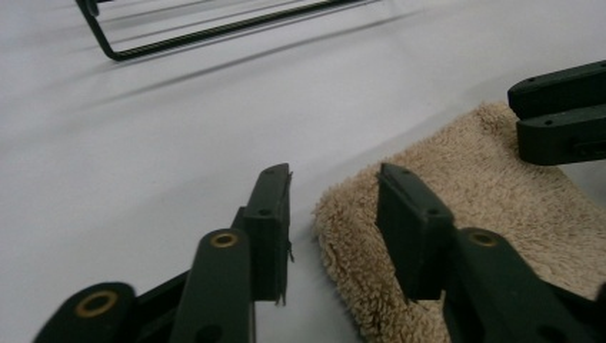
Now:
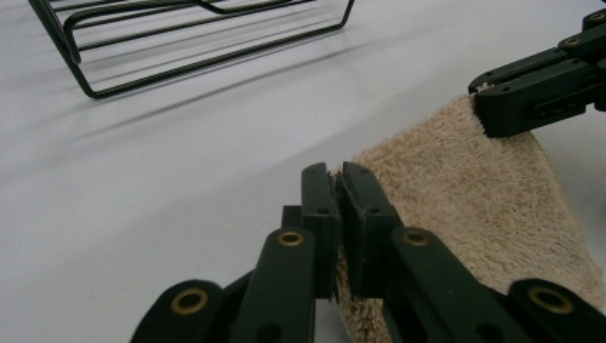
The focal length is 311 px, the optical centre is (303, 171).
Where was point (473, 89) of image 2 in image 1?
moved
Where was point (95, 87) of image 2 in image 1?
[115, 47]
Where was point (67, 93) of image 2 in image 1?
[88, 53]
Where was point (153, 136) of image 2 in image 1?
[178, 104]
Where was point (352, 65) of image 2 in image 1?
[400, 35]
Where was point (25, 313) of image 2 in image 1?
[36, 292]
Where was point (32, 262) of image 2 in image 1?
[44, 236]
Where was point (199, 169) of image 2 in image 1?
[227, 144]
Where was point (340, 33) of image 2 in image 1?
[387, 0]
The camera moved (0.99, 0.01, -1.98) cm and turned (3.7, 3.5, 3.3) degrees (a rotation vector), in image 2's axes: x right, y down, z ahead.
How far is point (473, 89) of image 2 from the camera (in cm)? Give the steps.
Match in image 1: it moved, so can't triangulate
Depth by eye ≈ 14.2 cm
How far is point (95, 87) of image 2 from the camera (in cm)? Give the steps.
Match in image 1: (115, 47)
Lens distortion: small
Without the rotation = (115, 47) rotated by (-3.7, -3.5, -3.3) degrees = (86, 77)
Parallax in y = 77 - 87 = -10 px
Pixels from centre = 77 - 171 = -94 px
Depth = (focal length · move down - pixels from centre · move ahead) / parallax = (311 · 0.01 - (-94) · (-1.98)) / (-10) = (3.11 - 186.12) / (-10) = -183.01 / (-10) = 18.3 cm
